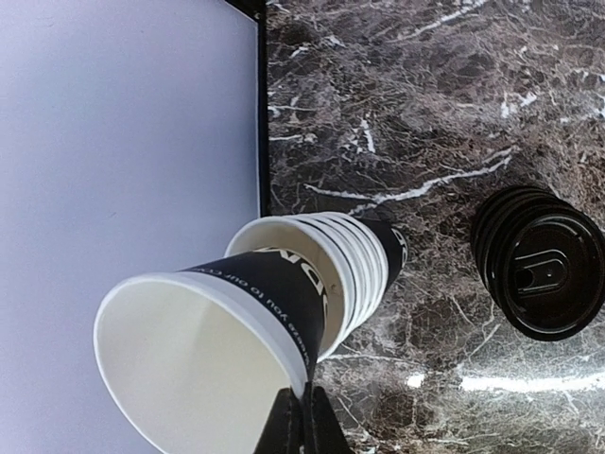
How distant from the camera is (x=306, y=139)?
1.229 feet

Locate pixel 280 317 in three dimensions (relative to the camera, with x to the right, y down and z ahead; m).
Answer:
(-0.005, 0.029, 0.102)

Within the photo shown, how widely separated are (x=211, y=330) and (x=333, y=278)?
0.208 ft

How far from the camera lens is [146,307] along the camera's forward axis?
116 mm

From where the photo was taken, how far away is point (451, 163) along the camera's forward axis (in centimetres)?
28.9

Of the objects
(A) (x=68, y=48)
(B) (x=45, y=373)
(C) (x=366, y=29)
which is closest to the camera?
(B) (x=45, y=373)

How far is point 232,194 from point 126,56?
221 mm

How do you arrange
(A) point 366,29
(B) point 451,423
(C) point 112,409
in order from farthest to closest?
(A) point 366,29, (B) point 451,423, (C) point 112,409

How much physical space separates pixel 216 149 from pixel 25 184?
0.24 metres

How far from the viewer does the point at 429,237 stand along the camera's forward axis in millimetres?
304

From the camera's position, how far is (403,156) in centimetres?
31.5

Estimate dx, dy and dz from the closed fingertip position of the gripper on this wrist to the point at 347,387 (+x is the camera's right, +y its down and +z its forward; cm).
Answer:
(6.0, 13.5, 25.9)

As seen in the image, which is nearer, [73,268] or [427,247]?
[73,268]

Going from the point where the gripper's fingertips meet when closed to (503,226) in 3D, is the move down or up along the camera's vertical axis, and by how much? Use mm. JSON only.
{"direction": "up", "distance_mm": 55}

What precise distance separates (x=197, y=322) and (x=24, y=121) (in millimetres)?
234

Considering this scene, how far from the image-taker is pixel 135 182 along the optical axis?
0.30 m

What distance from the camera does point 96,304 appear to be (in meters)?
0.26

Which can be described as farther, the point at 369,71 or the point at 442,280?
the point at 369,71

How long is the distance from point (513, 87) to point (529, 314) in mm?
219

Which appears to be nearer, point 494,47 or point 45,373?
point 45,373

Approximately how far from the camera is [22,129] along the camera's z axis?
19.7 centimetres

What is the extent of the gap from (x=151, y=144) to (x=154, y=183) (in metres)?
0.04

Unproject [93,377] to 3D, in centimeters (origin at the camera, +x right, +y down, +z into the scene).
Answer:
(-18.9, 14.0, 24.2)

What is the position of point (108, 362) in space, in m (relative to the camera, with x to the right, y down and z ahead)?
(-0.075, 0.054, 0.108)

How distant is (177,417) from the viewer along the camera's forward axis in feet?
0.39

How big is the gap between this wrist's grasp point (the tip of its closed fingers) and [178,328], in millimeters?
69

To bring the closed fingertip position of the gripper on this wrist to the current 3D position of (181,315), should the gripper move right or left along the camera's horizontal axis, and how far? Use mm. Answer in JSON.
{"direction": "left", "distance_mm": 52}
